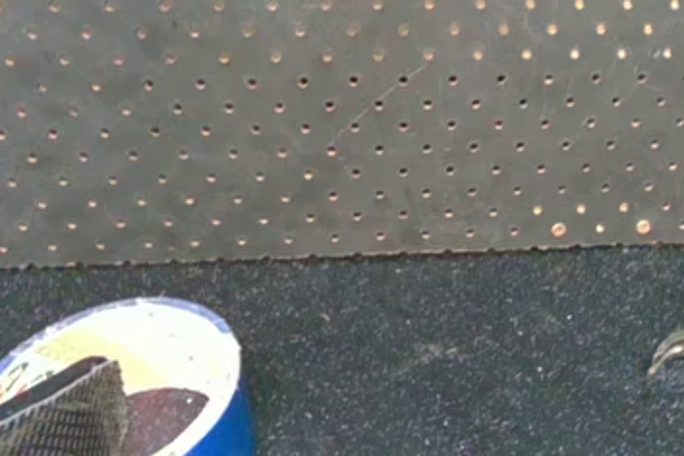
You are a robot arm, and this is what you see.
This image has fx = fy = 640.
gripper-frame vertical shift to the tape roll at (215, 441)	Down by 10.9 cm.
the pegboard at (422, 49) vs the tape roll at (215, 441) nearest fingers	The tape roll.
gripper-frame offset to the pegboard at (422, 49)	Left by 0.3 cm, down by 2.8 cm, forward by 25.5 cm.
